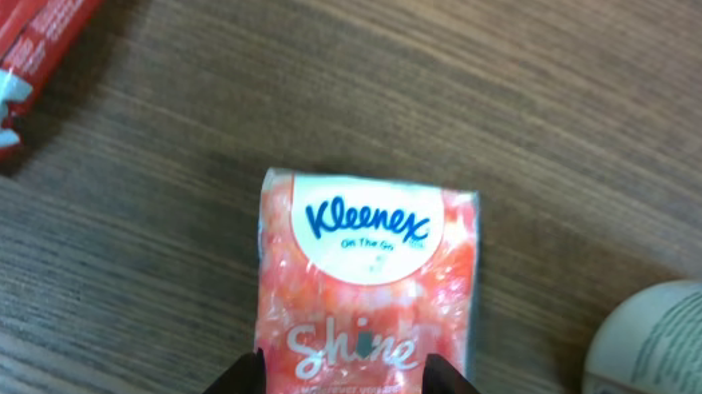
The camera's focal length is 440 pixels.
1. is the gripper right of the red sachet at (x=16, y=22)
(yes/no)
Yes.
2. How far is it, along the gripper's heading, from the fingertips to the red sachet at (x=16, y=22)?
46 millimeters.
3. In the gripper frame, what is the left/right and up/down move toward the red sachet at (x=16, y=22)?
Left by 82 millimeters, up by 70 millimeters.
